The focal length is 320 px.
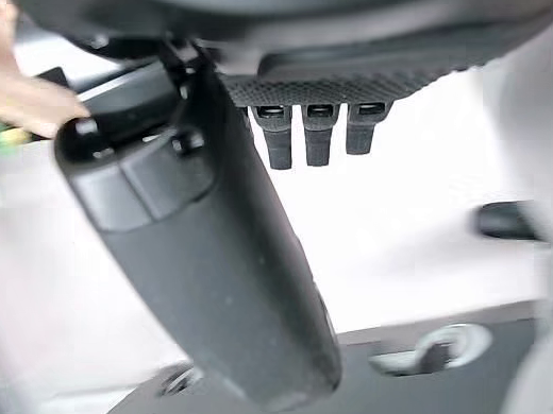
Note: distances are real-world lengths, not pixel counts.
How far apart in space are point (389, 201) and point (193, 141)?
593 mm

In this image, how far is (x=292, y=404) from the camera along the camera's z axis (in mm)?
99

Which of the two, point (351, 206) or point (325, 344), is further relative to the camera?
point (351, 206)

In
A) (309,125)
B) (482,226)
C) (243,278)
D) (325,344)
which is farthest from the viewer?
(482,226)

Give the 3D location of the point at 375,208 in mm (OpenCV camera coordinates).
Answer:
(191, 2, 620)

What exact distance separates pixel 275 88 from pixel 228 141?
34 mm

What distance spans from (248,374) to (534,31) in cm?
9.2

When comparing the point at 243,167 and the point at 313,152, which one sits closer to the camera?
the point at 243,167

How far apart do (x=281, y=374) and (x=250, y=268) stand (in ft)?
0.125

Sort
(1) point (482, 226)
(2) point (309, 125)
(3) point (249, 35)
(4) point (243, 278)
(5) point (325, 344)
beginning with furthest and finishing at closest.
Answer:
(1) point (482, 226), (2) point (309, 125), (5) point (325, 344), (4) point (243, 278), (3) point (249, 35)

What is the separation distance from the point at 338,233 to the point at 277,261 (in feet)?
2.017

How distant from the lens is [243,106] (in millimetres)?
101

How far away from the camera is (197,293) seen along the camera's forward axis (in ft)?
0.211

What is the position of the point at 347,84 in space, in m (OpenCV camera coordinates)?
(0.018, -0.031, 0.080)

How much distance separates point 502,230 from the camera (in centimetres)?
52.3

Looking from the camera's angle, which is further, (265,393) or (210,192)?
(265,393)

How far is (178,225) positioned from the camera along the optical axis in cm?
5.6

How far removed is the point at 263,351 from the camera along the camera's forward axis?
0.081 m

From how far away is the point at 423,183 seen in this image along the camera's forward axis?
564 mm

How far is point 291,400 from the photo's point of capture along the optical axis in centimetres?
9.7

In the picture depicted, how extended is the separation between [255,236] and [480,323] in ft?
2.182

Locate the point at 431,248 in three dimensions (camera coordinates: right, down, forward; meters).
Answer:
(0.282, 0.077, 0.588)

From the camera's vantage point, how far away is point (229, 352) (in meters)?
0.078
